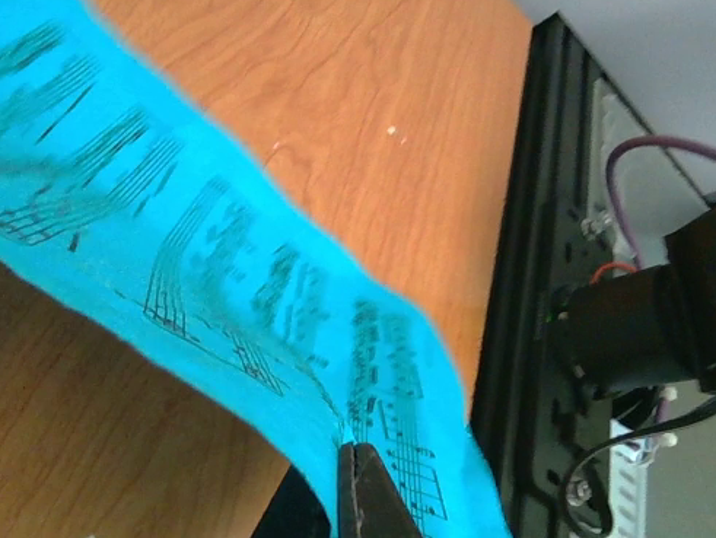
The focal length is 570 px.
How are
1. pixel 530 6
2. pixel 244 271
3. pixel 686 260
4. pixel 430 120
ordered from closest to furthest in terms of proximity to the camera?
pixel 244 271 < pixel 686 260 < pixel 430 120 < pixel 530 6

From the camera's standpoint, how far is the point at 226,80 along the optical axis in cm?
24.5

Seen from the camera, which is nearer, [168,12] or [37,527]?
[37,527]

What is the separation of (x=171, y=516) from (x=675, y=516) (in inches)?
13.81

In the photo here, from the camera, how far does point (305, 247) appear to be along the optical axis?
0.24 m

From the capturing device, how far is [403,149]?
312 mm

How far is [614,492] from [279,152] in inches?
10.94

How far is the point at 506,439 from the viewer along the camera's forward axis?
0.29 m

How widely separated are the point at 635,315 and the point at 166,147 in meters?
0.24

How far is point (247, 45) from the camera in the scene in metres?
0.26

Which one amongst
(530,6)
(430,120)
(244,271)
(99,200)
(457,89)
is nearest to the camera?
(99,200)

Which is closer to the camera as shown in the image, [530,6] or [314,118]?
[314,118]

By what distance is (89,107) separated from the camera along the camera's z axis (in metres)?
0.19

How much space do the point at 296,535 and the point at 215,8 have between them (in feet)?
0.81

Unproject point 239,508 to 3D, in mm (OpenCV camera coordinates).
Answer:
(-41, 82, 193)

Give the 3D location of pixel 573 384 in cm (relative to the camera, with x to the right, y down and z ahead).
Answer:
(11.9, 6.4, 32.0)

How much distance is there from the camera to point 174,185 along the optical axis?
20.6cm

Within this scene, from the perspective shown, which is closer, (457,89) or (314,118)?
(314,118)

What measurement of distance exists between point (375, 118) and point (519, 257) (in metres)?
0.12

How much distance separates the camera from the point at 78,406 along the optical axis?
169mm

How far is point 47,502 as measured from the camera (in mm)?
156

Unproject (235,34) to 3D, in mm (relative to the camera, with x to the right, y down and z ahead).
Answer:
(-56, -107, 256)
